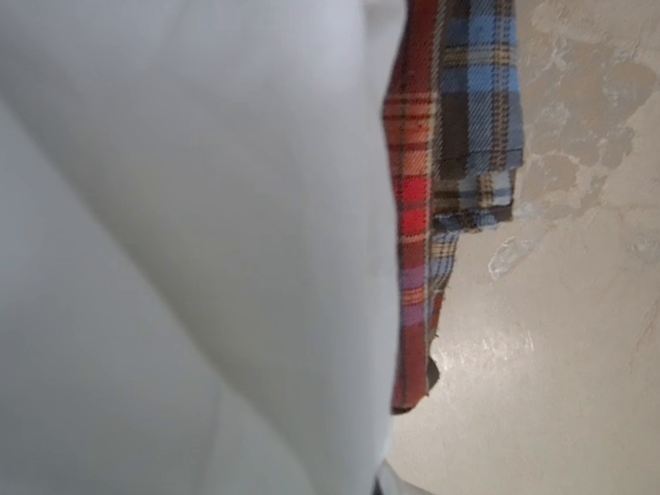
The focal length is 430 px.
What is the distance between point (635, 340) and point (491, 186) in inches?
6.40

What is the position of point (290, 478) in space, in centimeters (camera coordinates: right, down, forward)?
(-0.7, 4.2, 8.5)

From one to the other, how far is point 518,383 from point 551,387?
0.02 m

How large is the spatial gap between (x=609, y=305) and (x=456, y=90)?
0.529 feet

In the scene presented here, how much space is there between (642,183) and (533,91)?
75mm

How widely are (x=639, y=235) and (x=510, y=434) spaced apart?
0.12 metres

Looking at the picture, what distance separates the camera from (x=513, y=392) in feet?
0.76

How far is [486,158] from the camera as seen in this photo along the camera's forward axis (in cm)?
13.5

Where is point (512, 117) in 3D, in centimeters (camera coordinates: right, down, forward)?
(5.9, -3.9, 13.4)

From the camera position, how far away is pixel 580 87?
0.19 m

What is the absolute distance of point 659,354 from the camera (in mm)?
235

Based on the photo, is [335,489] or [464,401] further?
[464,401]

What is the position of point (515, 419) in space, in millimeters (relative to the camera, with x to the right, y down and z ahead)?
(104, 90, 236)

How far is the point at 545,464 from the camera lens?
9.70 inches

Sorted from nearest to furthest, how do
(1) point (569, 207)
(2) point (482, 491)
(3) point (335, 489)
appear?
(3) point (335, 489) → (1) point (569, 207) → (2) point (482, 491)

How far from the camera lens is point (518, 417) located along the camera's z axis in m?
0.24

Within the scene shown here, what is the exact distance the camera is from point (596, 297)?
0.727ft

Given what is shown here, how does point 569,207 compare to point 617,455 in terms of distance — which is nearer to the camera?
point 569,207

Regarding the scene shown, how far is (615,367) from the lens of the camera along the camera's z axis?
0.23 m

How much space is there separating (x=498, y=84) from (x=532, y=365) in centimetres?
15.6

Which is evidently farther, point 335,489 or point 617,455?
point 617,455

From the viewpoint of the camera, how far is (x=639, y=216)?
212 millimetres

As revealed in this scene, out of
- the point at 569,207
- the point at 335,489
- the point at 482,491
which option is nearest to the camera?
the point at 335,489
